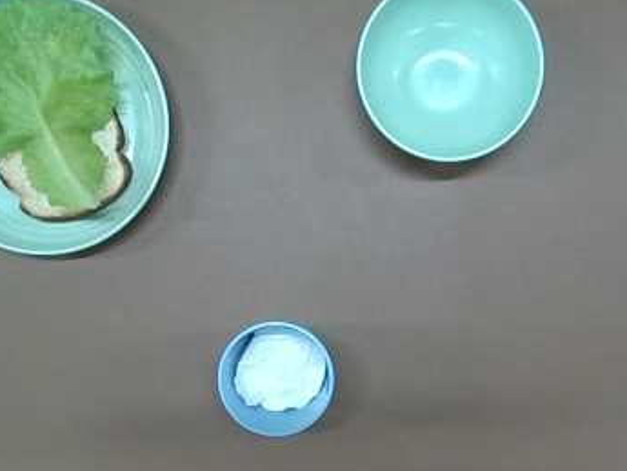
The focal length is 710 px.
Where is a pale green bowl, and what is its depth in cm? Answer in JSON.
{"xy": [447, 50], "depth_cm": 53.8}
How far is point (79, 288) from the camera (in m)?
0.569
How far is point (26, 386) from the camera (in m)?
0.577
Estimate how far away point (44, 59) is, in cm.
51.8
